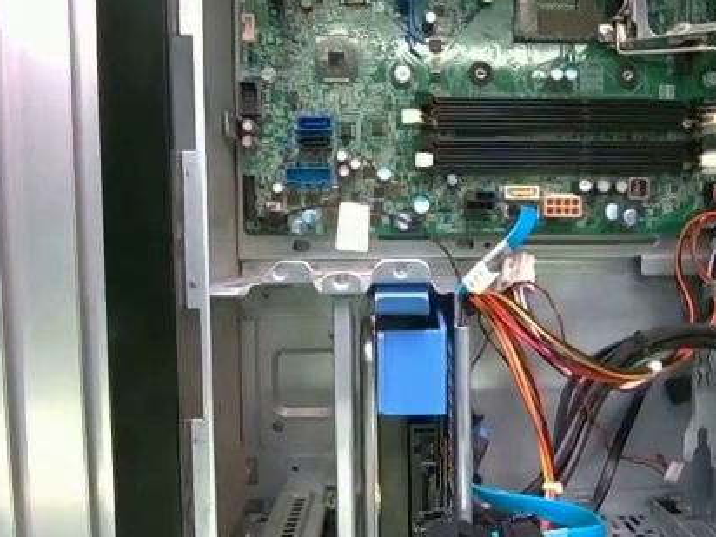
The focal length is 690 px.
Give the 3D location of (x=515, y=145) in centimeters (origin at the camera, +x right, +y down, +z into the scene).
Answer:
(7.9, -6.2, 34.1)

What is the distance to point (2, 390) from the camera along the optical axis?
377 millimetres

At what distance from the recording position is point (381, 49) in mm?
348

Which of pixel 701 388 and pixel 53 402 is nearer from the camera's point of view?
pixel 701 388

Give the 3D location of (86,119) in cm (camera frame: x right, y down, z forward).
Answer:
(-14.1, -7.7, 37.5)

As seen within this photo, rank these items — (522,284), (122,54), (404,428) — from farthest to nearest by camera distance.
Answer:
(522,284)
(404,428)
(122,54)

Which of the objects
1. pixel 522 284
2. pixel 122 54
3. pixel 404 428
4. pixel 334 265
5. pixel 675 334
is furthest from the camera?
pixel 334 265

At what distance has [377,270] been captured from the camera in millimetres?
209

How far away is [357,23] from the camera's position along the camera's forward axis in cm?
34.9

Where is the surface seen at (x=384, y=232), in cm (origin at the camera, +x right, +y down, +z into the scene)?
(1.4, -1.8, 35.2)

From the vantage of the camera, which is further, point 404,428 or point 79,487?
point 79,487

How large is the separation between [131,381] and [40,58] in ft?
0.813

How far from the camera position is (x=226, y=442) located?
12.60 inches

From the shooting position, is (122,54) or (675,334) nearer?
(122,54)

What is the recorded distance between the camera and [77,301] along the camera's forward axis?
37.6cm

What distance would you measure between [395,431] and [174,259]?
8.5 cm

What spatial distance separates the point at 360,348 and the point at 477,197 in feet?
0.466

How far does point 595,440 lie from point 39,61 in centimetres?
35.6

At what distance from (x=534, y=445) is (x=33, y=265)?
0.927 feet

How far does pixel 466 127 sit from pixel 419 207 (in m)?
0.046

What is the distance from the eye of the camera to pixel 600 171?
0.341 metres

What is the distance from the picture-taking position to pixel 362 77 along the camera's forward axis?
349mm

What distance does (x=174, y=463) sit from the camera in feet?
0.646
